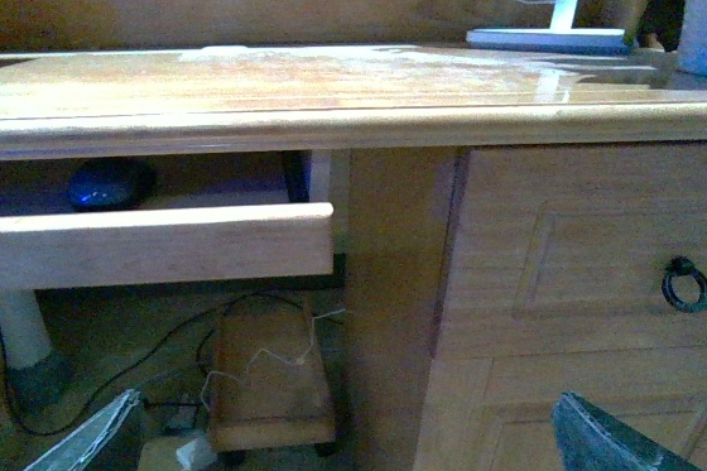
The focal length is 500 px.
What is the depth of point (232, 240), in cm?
32.1
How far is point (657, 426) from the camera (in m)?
0.523
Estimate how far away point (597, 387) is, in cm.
48.4
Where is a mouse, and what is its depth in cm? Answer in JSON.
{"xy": [107, 183], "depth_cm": 33.9}
